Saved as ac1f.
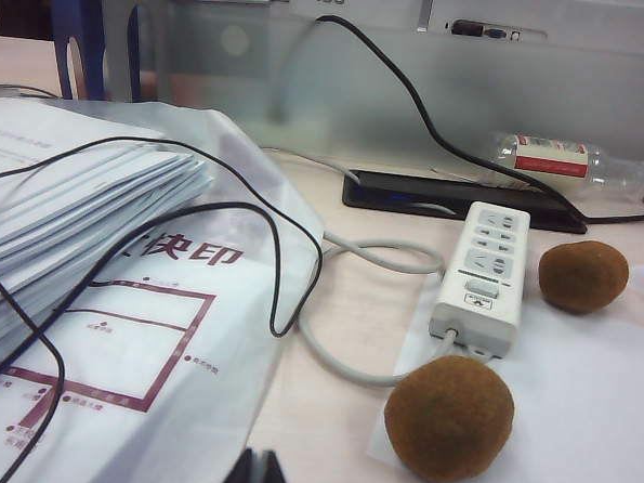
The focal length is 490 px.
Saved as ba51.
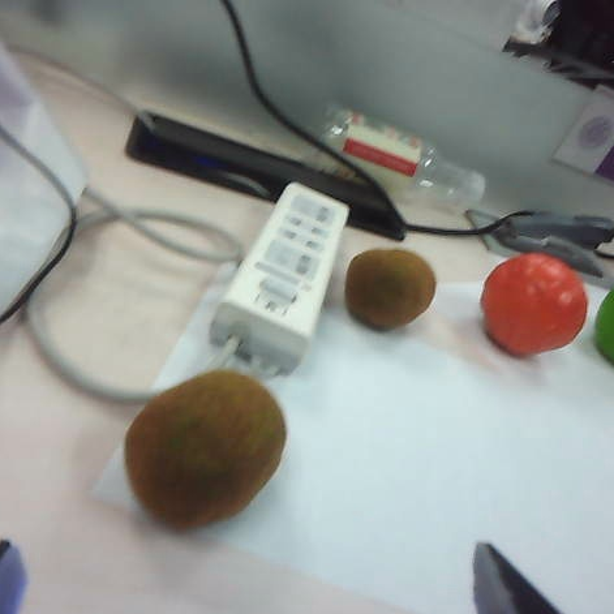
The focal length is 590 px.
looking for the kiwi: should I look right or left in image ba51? left
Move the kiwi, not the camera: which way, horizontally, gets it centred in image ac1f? left
